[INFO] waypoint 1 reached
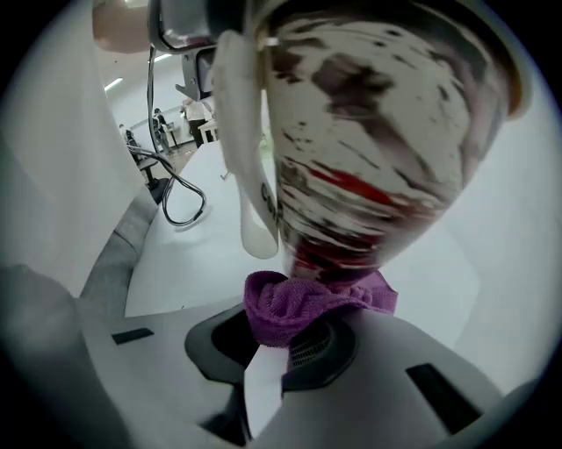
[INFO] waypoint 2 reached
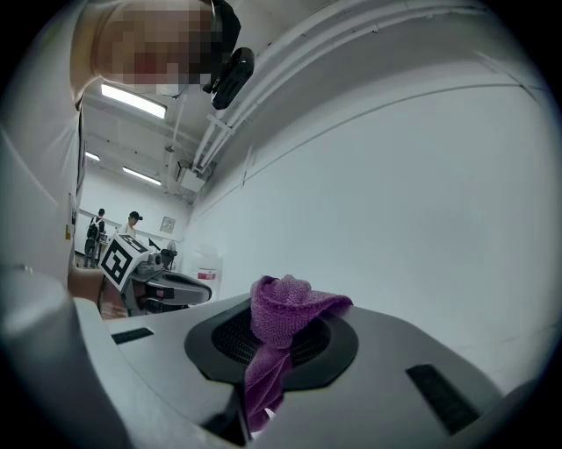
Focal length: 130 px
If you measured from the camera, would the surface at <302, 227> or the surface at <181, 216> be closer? Checking the surface at <302, 227> against the surface at <181, 216>, the one with less depth is the surface at <302, 227>.
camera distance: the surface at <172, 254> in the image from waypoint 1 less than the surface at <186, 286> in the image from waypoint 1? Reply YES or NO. NO
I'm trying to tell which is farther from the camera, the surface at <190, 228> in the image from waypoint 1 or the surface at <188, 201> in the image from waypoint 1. Of the pair the surface at <190, 228> in the image from waypoint 1 and the surface at <188, 201> in the image from waypoint 1, the one farther out is the surface at <188, 201> in the image from waypoint 1.
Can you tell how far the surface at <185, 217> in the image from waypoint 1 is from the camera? Looking through the camera, the surface at <185, 217> in the image from waypoint 1 is about 0.219 metres away.
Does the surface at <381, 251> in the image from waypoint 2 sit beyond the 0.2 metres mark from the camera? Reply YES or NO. YES
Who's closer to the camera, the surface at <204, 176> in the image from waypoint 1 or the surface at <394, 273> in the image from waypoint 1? Of the surface at <204, 176> in the image from waypoint 1 and the surface at <394, 273> in the image from waypoint 1, the one in front from the camera's view is the surface at <394, 273> in the image from waypoint 1.
